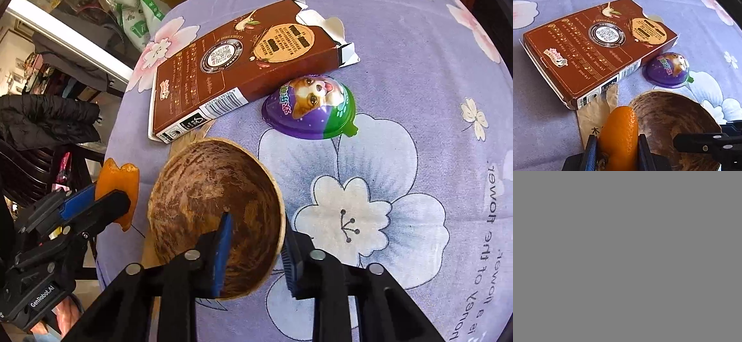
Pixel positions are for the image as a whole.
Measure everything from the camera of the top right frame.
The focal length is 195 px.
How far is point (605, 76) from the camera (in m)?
0.19
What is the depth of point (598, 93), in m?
0.19
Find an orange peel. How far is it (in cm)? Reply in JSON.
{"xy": [621, 137], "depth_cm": 11.1}
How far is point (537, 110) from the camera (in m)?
0.18
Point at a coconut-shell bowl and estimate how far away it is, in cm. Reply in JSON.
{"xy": [671, 115], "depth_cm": 20.3}
